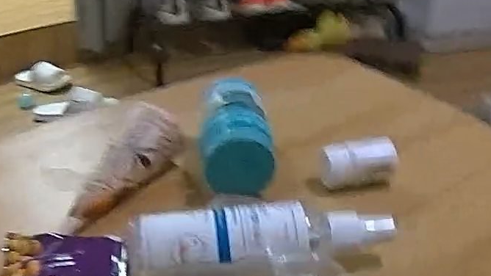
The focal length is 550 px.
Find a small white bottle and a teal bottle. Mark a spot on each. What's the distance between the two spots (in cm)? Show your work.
Small white bottle: at (361, 164), depth ≈ 33.7 cm
Teal bottle: at (236, 142), depth ≈ 31.1 cm
Offset across the image ≈ 7.5 cm
Depth offset = 33.7 − 31.1 = 2.6 cm
Total distance = √(offset across the image² + depth offset²) = √(7.5² + 2.6²) = 7.9 cm
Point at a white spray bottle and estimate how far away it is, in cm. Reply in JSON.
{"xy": [239, 241], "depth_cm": 25.0}
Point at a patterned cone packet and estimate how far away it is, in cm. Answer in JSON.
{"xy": [129, 167], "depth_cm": 32.0}
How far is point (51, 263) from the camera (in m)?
0.256
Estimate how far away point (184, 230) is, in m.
0.250
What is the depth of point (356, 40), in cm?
198.8
